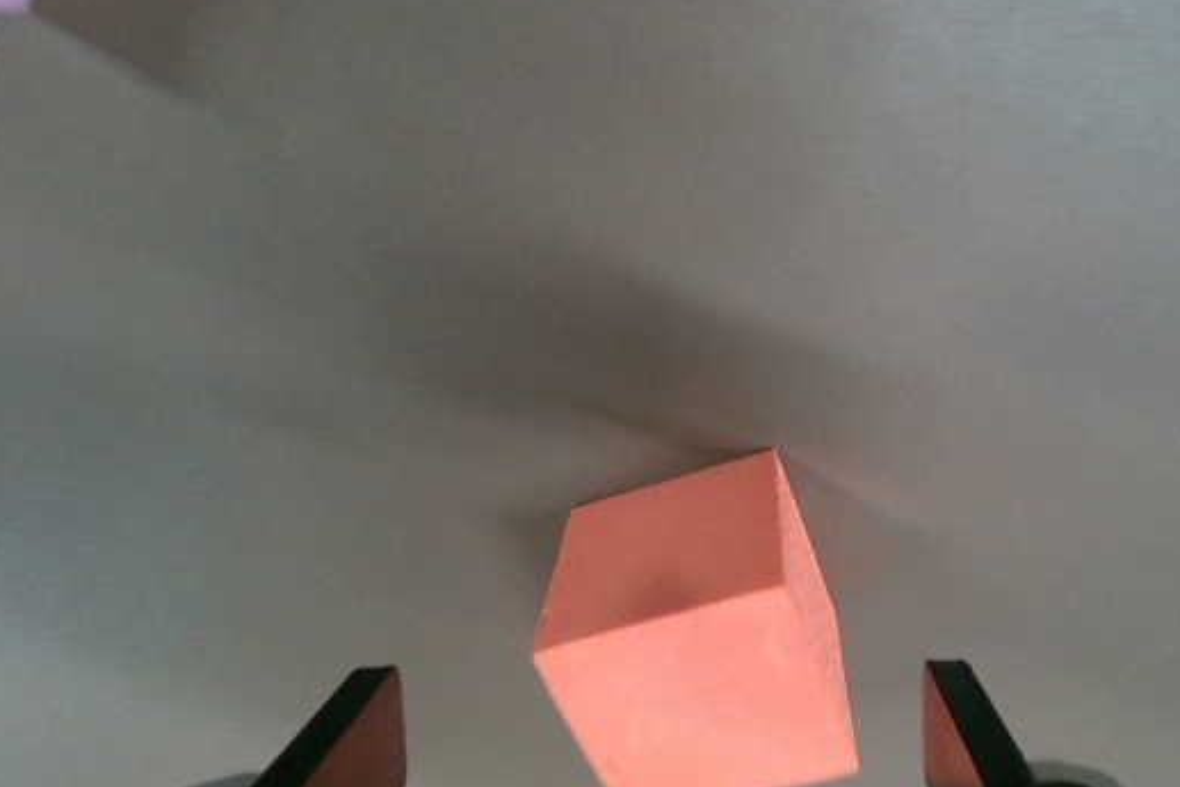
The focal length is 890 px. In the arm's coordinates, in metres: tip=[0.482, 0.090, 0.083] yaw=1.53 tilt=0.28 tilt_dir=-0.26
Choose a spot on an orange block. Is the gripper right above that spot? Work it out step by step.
Orange block: pixel (697, 646)
Where the gripper would land: (699, 452)
Offset right in the picture ≈ 0.004 m
Offset up in the picture ≈ -0.018 m
Picture right, in the arm's axes = (cos(yaw), sin(yaw)) = (cos(1.53), sin(1.53)) = (0.041, 0.999)
Picture up, in the arm's axes = (-sin(yaw), cos(yaw)) = (-0.999, 0.041)
Move = offset right × picture right + offset up × picture up = 0.004 × (0.041, 0.999) + (-0.018) × (-0.999, 0.041) = (0.018, 0.003) m
Goal = tip + move = (0.482, 0.090) + (0.018, 0.003) = (0.500, 0.093) m
Distance to move = √(0.018² + 0.003²) = 0.018 m
Lined up (within 0.02 m)? 0.018 < 0.02, so yes
